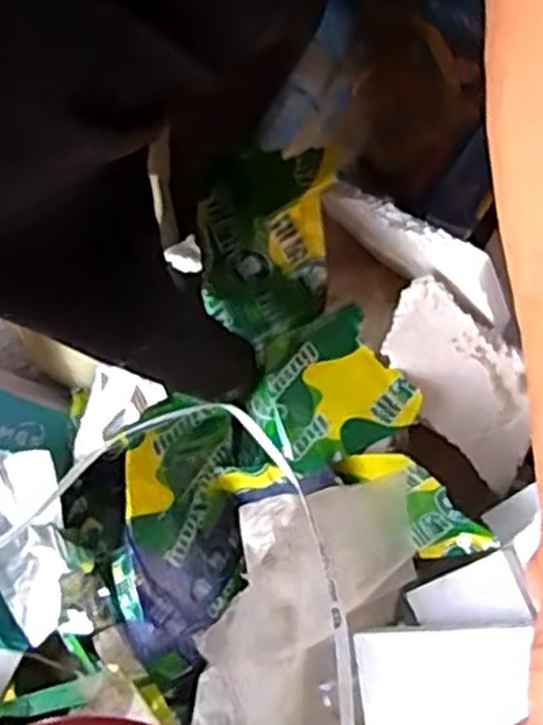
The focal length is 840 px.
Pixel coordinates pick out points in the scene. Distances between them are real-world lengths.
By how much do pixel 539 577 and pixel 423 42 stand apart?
36.0 centimetres

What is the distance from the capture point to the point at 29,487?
1.345 feet

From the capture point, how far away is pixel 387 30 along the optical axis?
1.778 ft

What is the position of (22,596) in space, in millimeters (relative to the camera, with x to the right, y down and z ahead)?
(-120, 113, 419)

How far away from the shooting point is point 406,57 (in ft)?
1.749

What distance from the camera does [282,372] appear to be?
1.363ft

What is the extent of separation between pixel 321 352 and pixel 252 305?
51 millimetres

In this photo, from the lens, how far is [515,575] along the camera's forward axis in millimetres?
398

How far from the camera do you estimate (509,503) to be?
44.1cm

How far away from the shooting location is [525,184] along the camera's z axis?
0.895ft

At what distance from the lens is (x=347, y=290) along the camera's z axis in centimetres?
45.9

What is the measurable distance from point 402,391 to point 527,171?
0.164 m

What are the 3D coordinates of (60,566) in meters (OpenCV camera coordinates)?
(-0.097, 0.094, 0.399)

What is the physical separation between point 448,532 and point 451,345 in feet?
0.303

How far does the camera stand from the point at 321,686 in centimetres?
44.3

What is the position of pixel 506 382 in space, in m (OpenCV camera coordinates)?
(0.123, 0.010, 0.426)
